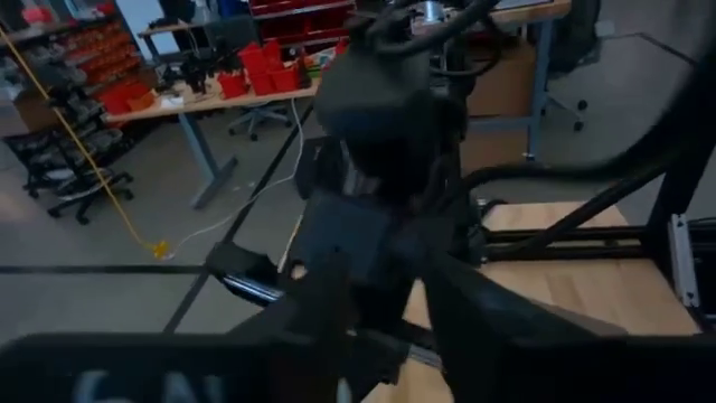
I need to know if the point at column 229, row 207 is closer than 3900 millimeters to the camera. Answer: Yes.
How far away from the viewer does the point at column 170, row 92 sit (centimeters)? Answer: 270.1
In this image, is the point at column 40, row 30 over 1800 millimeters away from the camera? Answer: Yes.
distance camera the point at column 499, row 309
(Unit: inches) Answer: 2.7
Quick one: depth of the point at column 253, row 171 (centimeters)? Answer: 328.6
